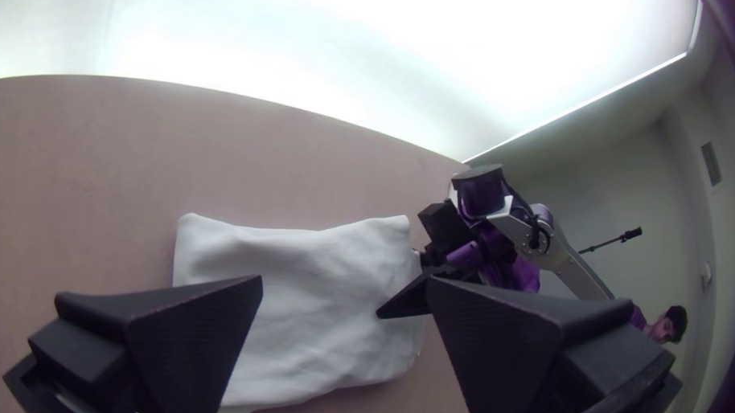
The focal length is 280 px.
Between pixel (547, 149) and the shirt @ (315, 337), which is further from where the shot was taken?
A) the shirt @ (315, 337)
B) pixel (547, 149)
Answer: B) pixel (547, 149)
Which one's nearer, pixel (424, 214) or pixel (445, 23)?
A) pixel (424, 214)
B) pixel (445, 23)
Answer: A) pixel (424, 214)
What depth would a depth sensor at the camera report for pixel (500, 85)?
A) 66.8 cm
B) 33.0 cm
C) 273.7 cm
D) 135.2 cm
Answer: A) 66.8 cm
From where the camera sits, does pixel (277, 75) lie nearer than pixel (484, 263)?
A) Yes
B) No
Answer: B) No
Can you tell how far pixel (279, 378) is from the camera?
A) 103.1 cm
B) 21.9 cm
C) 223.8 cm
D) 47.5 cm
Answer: B) 21.9 cm
